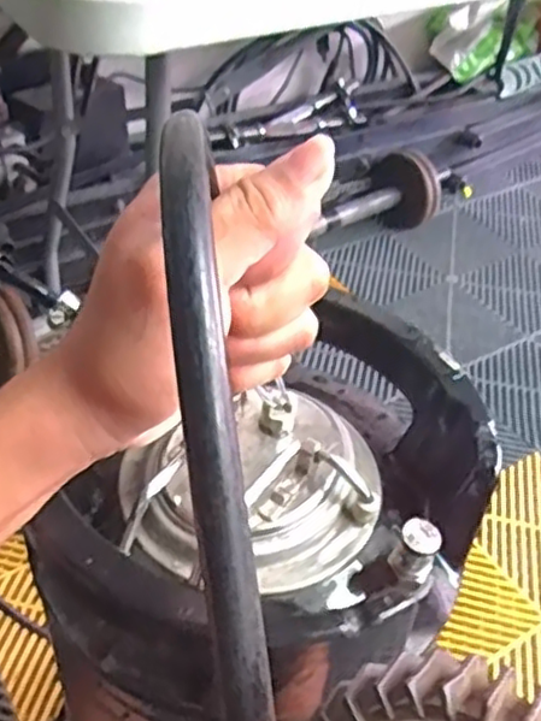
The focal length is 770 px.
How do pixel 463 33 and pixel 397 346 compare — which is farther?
pixel 463 33

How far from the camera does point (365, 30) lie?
5.621ft

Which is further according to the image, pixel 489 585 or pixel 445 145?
pixel 445 145

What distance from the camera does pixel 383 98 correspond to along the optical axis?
1823 mm

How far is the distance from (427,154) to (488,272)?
0.329 meters

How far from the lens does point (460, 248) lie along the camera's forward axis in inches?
63.60

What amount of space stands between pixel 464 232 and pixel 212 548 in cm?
159.8

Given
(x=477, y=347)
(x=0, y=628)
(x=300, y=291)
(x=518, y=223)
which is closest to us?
(x=300, y=291)

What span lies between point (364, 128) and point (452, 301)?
438 mm

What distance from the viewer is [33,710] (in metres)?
0.873

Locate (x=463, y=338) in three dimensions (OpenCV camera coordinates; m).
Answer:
(0.349, -0.040, 1.408)

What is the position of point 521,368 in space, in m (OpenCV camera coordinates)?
(0.430, 0.014, 1.341)

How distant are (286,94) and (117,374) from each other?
1.575 metres

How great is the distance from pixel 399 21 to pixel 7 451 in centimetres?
178.9

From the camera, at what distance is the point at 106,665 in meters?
0.325

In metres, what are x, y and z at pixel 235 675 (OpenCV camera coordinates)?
(-0.007, 0.063, 0.158)

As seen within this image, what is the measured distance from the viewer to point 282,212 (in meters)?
0.246

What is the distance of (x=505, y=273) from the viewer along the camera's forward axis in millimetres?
1549

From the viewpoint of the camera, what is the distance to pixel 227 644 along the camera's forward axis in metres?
0.157

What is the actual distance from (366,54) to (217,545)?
1.783 metres

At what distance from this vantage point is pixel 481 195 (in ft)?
5.856

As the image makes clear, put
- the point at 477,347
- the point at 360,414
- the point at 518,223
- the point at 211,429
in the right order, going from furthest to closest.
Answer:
the point at 518,223, the point at 477,347, the point at 360,414, the point at 211,429

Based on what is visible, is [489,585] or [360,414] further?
[489,585]
